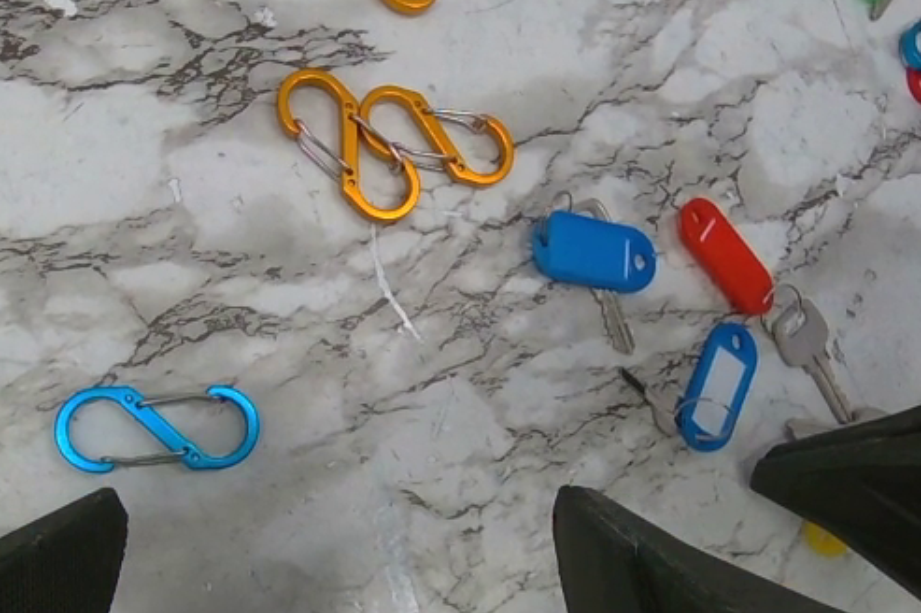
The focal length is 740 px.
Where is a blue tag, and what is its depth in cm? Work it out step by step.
Pixel: (589, 253)
Edge pixels: (588, 285), (601, 220)
Apparent size = √((601 − 588)² + (285 − 220)²) = 66 px
True size ≈ 2.2 cm
Distance = focal length × true size ÷ apparent size = 740 × 2.2 ÷ 66 = 24.7 cm
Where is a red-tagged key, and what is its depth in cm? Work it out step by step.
Pixel: (710, 236)
Edge pixels: (686, 206), (768, 310)
Apparent size = √((768 − 686)² + (310 − 206)²) = 132 px
True size ≈ 4.8 cm
Distance = focal length × true size ÷ apparent size = 740 × 4.8 ÷ 132 = 26.9 cm
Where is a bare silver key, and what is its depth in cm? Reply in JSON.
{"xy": [802, 329], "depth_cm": 26.8}
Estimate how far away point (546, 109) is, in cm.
24.0
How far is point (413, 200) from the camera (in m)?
0.216
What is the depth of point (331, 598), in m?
0.209
